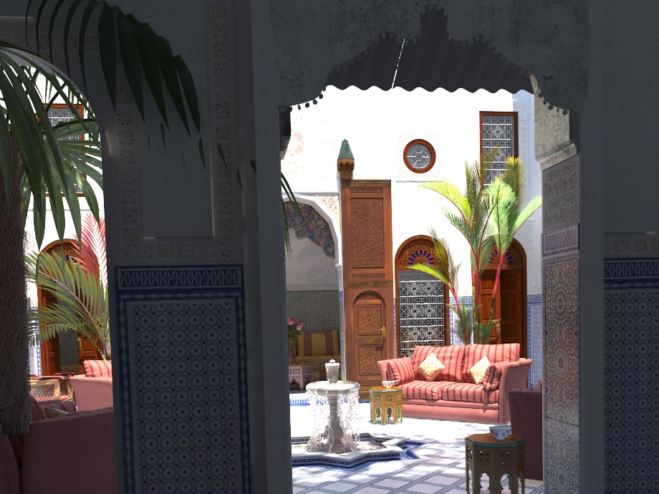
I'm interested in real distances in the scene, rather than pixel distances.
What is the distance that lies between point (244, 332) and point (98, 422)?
1.15m

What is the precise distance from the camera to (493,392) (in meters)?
5.43

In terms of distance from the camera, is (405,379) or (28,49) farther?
(405,379)

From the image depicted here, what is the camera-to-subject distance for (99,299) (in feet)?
18.4

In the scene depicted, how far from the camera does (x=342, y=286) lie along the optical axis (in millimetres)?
7156

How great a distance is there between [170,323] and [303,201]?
5.09 metres

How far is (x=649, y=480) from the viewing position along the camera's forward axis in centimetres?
256

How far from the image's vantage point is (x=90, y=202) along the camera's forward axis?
371cm

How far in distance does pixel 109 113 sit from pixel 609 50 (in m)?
1.99

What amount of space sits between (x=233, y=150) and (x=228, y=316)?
0.62 m

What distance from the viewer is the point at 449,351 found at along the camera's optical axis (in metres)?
6.19

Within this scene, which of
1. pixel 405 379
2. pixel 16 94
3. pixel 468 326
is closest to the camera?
pixel 16 94

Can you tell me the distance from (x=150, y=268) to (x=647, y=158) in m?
2.06

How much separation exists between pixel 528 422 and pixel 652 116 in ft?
5.56

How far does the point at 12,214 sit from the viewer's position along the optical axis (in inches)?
105

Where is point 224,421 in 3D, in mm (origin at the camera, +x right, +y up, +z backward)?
(-402, -662, -2323)

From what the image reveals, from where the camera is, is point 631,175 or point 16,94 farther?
point 631,175

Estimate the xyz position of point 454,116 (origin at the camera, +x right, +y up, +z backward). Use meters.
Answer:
(1.43, 1.47, -7.59)

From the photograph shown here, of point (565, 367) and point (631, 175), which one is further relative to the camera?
point (631, 175)

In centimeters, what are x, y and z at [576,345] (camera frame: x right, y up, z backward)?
(92, -36, -231)

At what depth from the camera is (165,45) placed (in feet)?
7.99

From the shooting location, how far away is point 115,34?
244 cm

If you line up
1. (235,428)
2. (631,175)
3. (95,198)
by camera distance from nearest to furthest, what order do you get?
(235,428)
(631,175)
(95,198)
